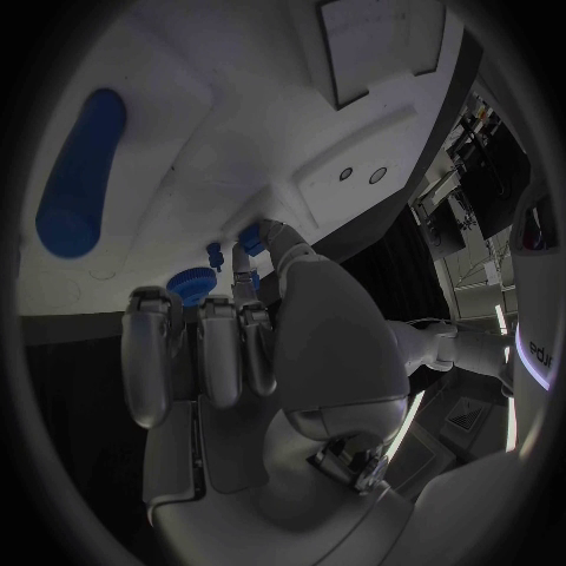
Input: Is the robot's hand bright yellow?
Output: No, it's grey
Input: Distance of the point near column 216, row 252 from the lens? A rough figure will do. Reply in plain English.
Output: Judging by eye, the point near column 216, row 252 is 0.14 m from the camera.
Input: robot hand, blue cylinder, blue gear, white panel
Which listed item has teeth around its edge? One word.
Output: gear
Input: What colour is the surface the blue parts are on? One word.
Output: White
